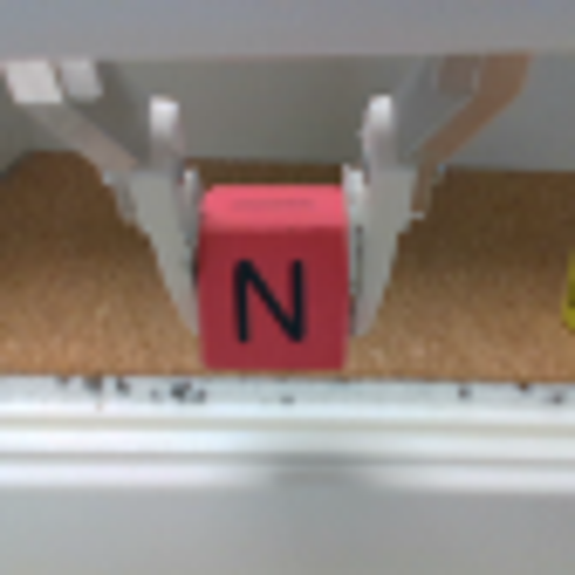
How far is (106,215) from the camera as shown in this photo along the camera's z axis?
392 mm

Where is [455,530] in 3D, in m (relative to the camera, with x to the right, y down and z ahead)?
(0.052, 0.079, 0.235)

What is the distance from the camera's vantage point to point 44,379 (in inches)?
10.28

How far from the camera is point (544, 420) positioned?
0.263 m

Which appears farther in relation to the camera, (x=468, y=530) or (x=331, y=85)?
(x=331, y=85)

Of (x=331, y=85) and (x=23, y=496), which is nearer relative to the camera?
(x=23, y=496)

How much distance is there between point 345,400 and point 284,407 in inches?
0.91

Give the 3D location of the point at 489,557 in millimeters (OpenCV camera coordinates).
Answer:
(63, 88, 236)

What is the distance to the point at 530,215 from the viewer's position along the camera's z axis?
1.381 feet

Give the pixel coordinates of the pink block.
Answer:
(270, 284)

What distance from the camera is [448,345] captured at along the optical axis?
0.285 meters

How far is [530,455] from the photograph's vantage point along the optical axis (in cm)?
24.8

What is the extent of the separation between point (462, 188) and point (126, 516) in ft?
1.035

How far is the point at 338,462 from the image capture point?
9.56 inches

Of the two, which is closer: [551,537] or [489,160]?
[551,537]

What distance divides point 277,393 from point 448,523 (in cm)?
7.5

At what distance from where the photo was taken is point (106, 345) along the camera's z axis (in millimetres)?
277

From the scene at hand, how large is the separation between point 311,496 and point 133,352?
0.088m
